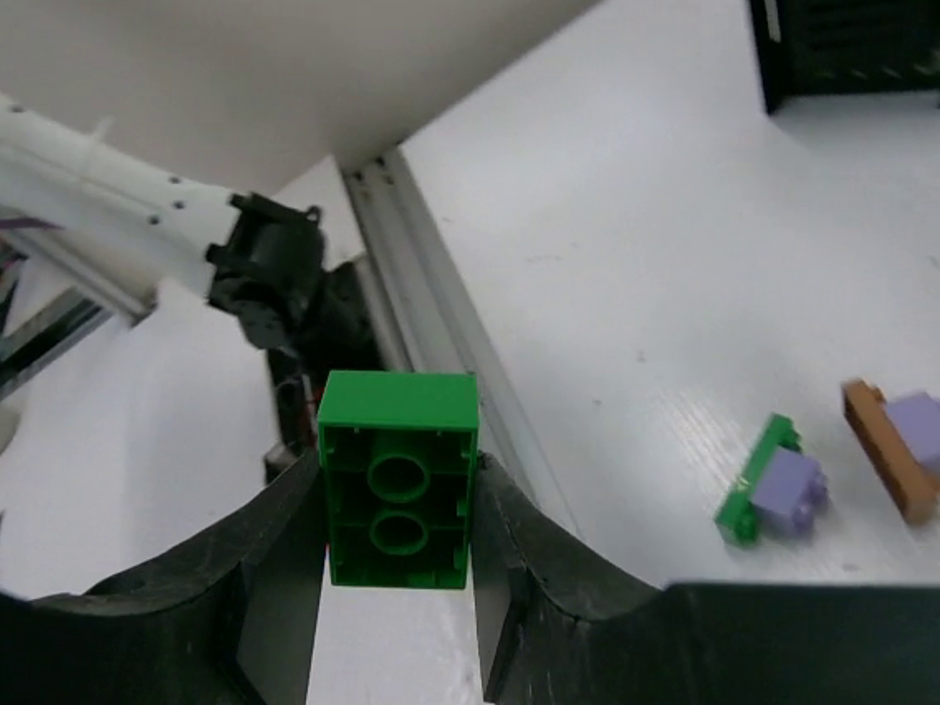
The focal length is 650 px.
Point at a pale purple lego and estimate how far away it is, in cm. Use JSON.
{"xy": [791, 493], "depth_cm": 30.0}
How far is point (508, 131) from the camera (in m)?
0.606
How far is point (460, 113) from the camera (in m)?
0.663
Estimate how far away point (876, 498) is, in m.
0.309
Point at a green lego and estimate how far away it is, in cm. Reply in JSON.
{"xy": [398, 432], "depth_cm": 13.5}
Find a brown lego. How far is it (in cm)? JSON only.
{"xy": [909, 482], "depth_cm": 27.8}
